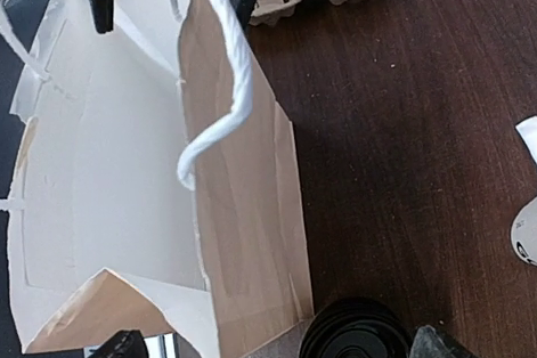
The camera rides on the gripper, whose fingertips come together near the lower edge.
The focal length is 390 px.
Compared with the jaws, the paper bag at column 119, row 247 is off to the left.
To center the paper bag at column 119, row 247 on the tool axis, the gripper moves 0.09m to the left and 0.05m down.
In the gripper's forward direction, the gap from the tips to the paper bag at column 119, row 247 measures 0.10m.
